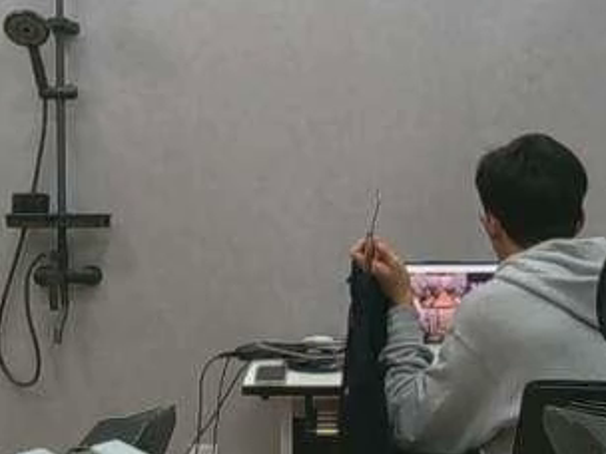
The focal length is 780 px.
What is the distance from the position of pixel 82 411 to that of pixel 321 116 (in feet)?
3.70

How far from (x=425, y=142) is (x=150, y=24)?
2.857 ft

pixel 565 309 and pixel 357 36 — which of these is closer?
pixel 565 309

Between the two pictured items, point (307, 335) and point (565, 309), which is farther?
point (307, 335)

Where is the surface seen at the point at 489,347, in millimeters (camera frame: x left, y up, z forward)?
(-298, -193, 1234)

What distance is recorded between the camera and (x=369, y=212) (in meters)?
2.27

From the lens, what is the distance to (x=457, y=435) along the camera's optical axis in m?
1.29

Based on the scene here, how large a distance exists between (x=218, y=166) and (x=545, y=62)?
1.00m

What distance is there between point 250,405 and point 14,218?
0.85 metres

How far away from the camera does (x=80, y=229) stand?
2.32 meters

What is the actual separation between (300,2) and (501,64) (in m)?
0.61

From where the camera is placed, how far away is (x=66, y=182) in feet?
7.60

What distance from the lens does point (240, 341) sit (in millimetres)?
2313

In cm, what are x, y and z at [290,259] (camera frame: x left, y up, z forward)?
(3.7, -9.7, 230.4)

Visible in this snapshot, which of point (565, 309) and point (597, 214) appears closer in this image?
point (565, 309)

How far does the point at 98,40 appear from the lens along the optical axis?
90.44 inches

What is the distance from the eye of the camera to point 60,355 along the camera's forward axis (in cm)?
233.1

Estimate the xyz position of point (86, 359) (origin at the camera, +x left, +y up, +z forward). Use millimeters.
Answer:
(641, -395, 2329)

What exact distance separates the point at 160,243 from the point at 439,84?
0.94 m

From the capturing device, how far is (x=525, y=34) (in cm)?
226.1

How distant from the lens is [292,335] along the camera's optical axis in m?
2.31
